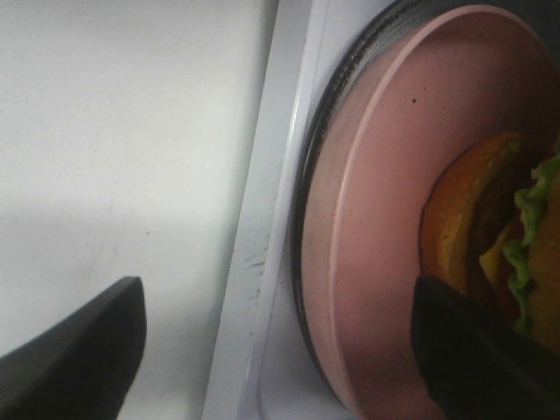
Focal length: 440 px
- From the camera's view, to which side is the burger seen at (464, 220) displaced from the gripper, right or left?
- Right
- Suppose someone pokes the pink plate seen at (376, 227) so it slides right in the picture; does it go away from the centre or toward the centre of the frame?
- Away from the centre
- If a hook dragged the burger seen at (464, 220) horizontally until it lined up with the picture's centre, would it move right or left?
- Left
